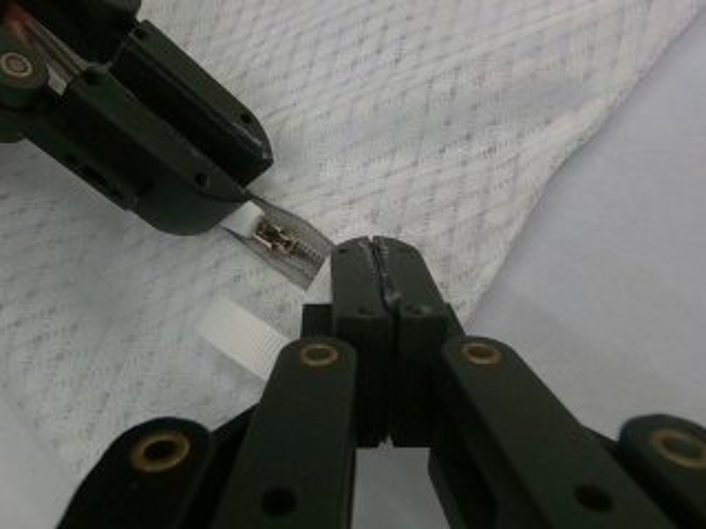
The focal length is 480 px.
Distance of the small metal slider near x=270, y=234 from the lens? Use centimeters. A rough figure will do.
about 13 centimeters
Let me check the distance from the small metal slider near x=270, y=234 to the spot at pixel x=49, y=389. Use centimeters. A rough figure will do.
about 7 centimeters
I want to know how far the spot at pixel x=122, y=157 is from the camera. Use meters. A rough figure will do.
about 0.10 meters
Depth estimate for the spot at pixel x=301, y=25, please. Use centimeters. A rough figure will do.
about 15 centimeters
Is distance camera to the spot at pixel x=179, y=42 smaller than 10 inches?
yes
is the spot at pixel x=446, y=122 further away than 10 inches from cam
no
